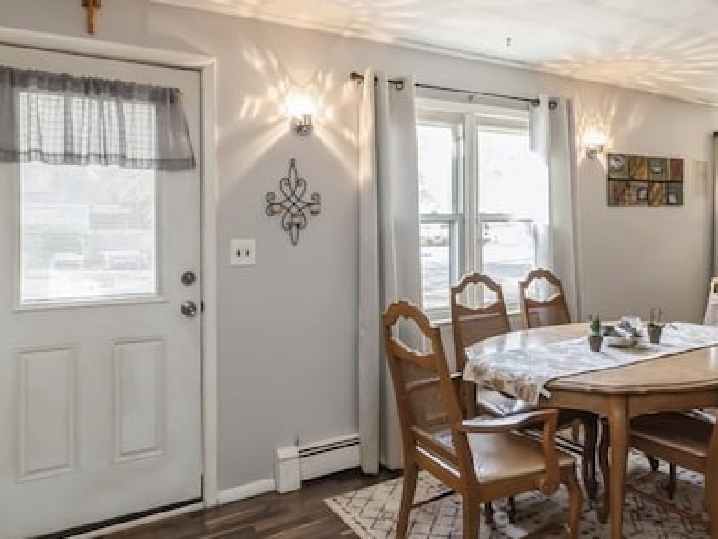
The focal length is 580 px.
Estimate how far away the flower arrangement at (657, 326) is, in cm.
275.0
